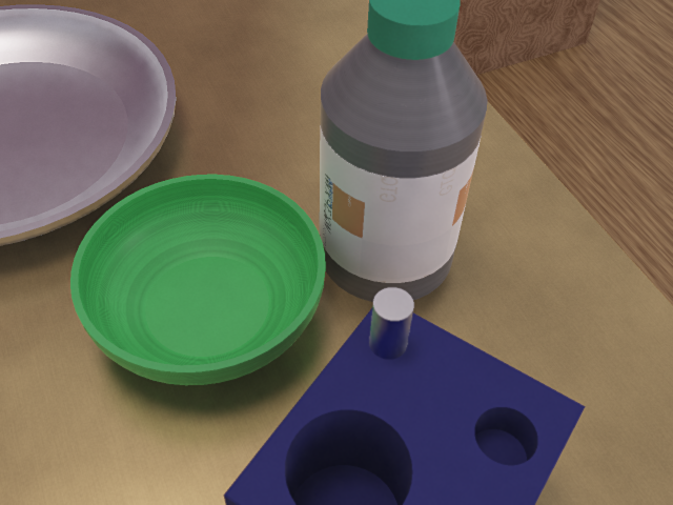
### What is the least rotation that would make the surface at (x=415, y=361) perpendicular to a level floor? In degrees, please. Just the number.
90

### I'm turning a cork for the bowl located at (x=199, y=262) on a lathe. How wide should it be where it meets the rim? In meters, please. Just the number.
0.09

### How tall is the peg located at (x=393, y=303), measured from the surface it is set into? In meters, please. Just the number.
0.02

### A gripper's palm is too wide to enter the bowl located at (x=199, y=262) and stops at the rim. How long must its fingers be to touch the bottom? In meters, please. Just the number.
0.03

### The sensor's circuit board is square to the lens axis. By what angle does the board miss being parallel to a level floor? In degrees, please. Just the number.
40

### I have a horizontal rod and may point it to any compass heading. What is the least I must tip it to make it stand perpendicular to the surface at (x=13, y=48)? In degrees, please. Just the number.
65

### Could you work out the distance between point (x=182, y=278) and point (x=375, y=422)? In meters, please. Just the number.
0.13

